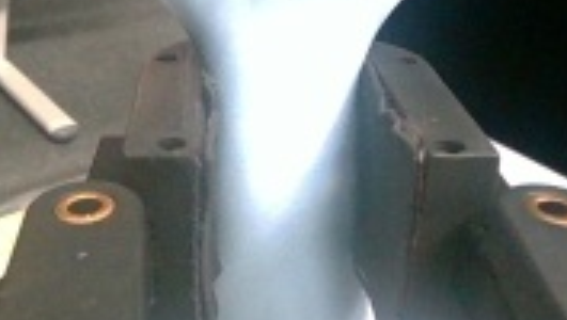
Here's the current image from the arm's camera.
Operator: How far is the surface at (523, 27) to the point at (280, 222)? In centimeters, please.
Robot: 92.2
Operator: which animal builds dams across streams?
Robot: The beaver
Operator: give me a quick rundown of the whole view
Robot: Two dark grey gripper parts with screw holes and brass-coloured rings stand on either side of a shiny, bluish-white object that's blown out by glare. A pale rod rests against a grey surface on the left, and the upper right background is almost black.
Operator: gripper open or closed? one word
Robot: Open
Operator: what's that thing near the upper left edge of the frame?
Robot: It's a thin, pale rod-shaped piece with a blunt end, lying at an angle.
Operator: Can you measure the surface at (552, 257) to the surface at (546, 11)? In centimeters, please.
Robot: 93.6
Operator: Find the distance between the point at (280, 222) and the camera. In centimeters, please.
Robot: 9.2
